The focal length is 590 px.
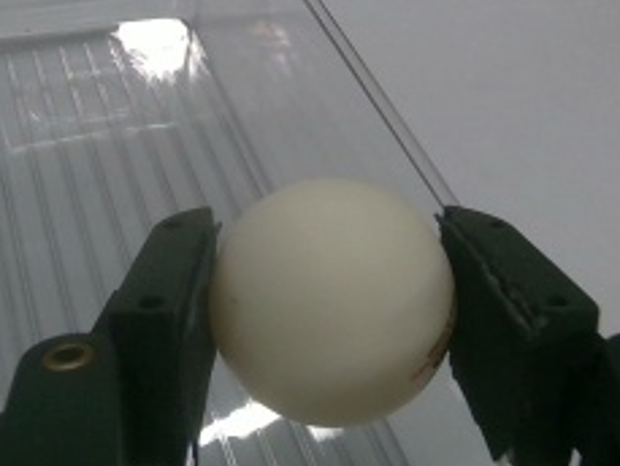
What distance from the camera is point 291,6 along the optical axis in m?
0.276

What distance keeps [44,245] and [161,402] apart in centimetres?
12.6

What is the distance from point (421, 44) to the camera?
0.281 metres

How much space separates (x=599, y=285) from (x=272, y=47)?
163mm

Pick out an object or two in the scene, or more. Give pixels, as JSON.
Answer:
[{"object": "long clear plastic bin", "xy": [90, 125]}, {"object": "white ball", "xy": [331, 299]}]

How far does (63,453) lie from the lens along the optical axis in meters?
0.054

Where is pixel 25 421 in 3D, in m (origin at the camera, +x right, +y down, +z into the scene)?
(-0.029, 0.019, 0.058)

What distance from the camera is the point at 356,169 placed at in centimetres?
22.8

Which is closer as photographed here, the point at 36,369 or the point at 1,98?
the point at 36,369

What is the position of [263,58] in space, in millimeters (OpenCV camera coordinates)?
(-20, -76, 252)

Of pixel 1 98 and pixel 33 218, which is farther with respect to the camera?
pixel 1 98

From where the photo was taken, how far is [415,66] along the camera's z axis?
0.271m

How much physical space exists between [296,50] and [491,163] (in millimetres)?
97

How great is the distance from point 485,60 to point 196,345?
245 mm

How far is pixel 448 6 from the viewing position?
304 mm

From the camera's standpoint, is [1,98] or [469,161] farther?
[469,161]

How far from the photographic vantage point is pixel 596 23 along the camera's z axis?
1.067ft

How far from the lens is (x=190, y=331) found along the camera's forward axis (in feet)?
0.264
